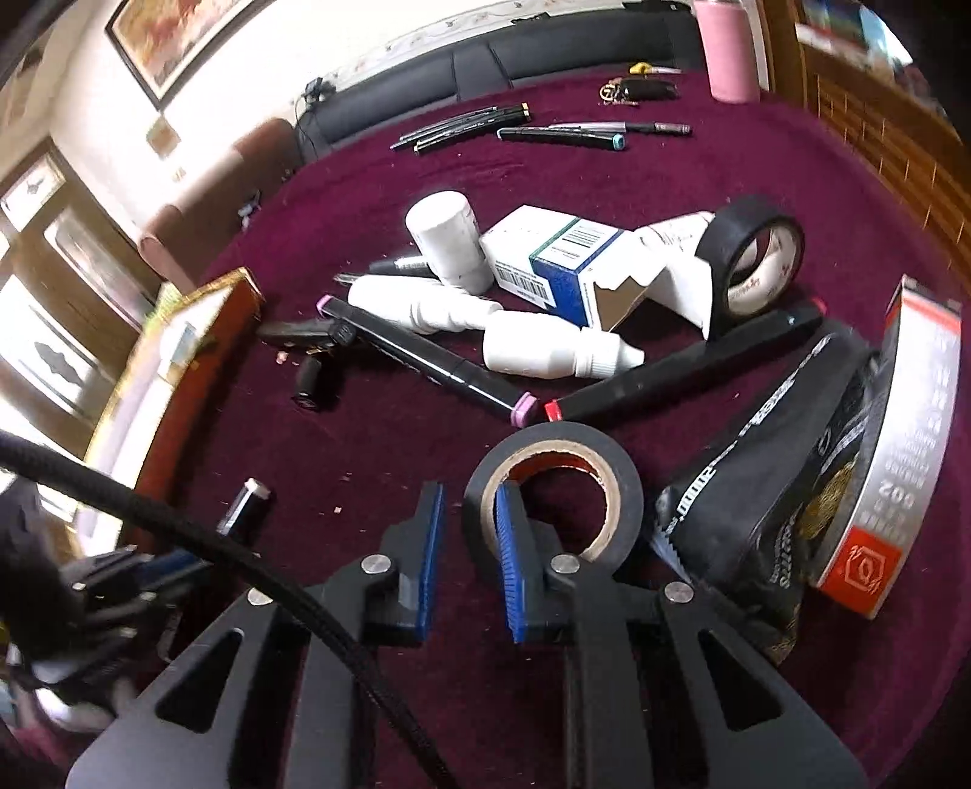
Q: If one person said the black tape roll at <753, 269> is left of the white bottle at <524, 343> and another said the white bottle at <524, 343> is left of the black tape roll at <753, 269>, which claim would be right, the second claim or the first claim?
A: the second claim
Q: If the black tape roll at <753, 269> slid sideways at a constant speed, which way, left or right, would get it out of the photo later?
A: left
